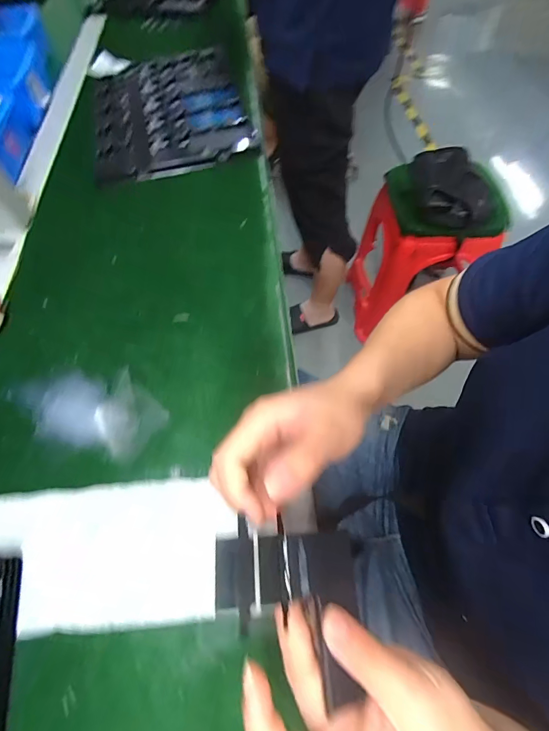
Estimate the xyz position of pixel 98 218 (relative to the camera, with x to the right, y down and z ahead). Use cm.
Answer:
(-21.8, -18.3, 43.6)

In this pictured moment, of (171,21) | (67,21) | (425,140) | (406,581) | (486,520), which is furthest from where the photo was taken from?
(425,140)

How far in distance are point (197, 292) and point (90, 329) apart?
11.2 cm

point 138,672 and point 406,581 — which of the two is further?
point 406,581

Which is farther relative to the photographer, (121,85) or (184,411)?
(121,85)

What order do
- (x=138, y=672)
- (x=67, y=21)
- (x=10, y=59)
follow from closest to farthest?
(x=138, y=672)
(x=10, y=59)
(x=67, y=21)

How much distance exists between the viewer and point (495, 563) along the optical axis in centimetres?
24.8

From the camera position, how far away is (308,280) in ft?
4.353

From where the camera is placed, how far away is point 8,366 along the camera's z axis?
1.085 feet

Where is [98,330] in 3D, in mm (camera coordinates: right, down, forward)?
(-174, -35, 349)

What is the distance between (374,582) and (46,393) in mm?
428

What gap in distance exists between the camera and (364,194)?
167.8 centimetres

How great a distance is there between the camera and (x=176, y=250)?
0.409m

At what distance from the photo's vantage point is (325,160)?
0.731 m

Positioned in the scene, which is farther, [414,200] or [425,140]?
[425,140]

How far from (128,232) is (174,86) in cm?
33.4

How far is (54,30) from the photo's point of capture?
112.1 centimetres

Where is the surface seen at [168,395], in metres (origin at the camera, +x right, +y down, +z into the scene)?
(-0.093, 0.027, 0.309)

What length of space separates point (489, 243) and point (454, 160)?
0.746 ft

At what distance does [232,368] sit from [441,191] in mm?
790

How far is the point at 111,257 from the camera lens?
0.402 m

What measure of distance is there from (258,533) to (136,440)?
15.9 cm

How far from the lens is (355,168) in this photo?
1.516 meters
